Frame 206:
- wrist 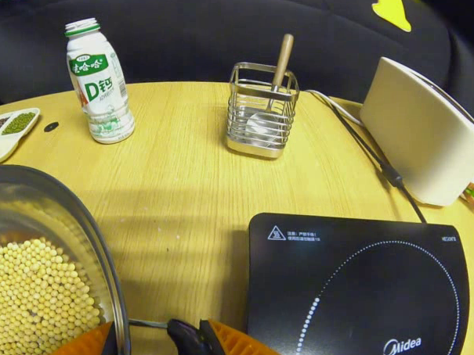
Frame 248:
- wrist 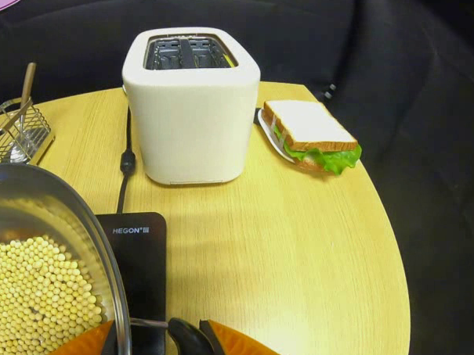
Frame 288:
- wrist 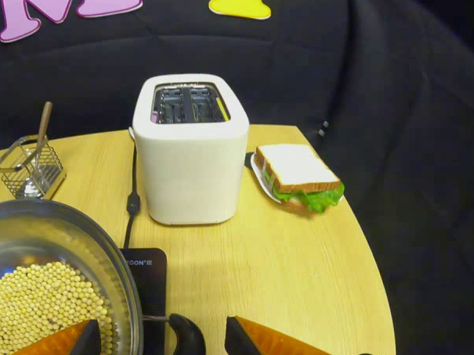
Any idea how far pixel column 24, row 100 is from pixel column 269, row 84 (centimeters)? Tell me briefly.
My estimate is 68.6 cm.
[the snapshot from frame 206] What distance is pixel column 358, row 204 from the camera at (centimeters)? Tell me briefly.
28.9 cm, roughly.
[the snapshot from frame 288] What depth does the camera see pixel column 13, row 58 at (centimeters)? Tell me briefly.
Depth: 38.9 cm.
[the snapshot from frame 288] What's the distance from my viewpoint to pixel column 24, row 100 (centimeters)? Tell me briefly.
It's roughly 48.3 cm from the lens.
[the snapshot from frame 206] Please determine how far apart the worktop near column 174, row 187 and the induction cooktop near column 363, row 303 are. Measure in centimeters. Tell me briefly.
Roughly 22.6 cm.
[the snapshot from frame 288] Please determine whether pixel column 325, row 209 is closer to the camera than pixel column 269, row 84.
yep
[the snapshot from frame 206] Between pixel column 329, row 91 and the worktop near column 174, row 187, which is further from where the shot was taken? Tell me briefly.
Pixel column 329, row 91 is further away.
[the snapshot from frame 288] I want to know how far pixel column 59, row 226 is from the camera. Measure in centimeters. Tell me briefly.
It's about 18.0 cm away.
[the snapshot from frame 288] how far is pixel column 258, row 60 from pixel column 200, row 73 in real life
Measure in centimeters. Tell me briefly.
About 16.1 cm apart.
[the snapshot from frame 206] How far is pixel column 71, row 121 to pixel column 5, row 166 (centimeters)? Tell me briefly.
Just about 28.0 cm.
